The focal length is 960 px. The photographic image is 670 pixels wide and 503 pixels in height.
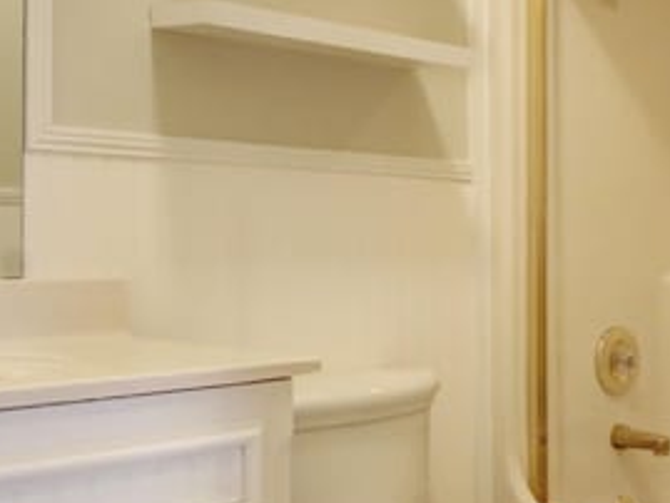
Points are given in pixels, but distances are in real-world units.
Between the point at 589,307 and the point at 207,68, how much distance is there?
3.39ft

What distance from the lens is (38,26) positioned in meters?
1.51

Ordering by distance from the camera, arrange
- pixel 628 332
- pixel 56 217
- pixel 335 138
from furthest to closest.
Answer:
pixel 628 332 → pixel 335 138 → pixel 56 217

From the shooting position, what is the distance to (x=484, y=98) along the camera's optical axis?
2.05m

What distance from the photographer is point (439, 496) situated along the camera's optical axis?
2.00 meters

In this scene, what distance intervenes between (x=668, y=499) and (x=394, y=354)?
767 mm

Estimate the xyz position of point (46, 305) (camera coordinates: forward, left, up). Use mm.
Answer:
(1479, 431, -80)

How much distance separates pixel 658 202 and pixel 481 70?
0.63 metres

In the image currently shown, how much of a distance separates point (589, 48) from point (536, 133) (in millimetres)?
321

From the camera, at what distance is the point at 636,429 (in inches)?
86.4

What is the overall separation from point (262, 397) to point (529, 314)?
1.05 meters

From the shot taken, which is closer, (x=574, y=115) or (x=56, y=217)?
(x=56, y=217)

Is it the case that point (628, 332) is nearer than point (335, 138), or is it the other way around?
point (335, 138)

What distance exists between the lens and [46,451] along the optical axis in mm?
960

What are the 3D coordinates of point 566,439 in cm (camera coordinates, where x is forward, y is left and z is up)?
(209, -51, -42)

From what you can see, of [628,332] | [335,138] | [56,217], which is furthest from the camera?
[628,332]

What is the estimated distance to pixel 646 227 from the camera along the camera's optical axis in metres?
2.31

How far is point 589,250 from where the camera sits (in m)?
2.17

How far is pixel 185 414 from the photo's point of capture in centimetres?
105

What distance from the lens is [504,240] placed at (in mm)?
2040

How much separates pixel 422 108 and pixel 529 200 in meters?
0.31

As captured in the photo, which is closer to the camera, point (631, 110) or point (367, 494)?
point (367, 494)

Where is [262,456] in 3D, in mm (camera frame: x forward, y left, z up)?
(1101, 80, -233)
